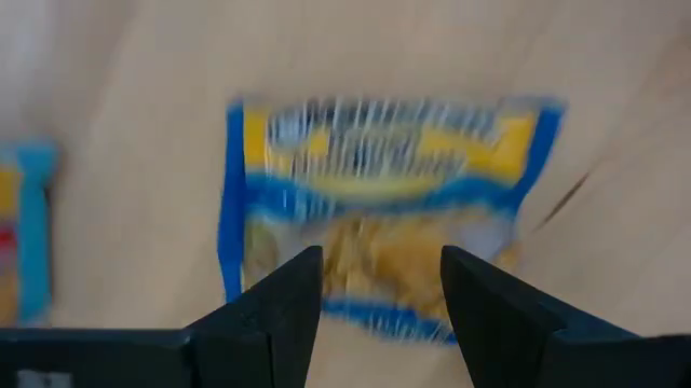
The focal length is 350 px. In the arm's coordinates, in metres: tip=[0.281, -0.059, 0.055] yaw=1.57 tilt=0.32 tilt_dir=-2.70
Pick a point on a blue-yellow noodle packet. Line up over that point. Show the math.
Blue-yellow noodle packet: pixel (380, 179)
Where the gripper would land: (387, 229)
Gap right in the picture ≈ -0.003 m
Gap up in the picture ≈ 0.024 m
Picture right, in the arm's axes = (cos(yaw), sin(yaw)) = (cos(1.57), sin(1.57)) = (0.001, 1.000)
Picture up, in the arm's axes = (-sin(yaw), cos(yaw)) = (-1.000, 0.001)
Move = gap right · picture right + gap up · picture up = -0.003 · (0.001, 1.000) + 0.024 · (-1.000, 0.001) = (-0.024, -0.003) m
Target = tip + move = (0.281, -0.059) + (-0.024, -0.003) = (0.257, -0.062) m
Length of the move = √((-0.024)² + (-0.003)²) = 0.024 m
Lined up already (within 0.02 m)? 0.024 ≥ 0.02, so no
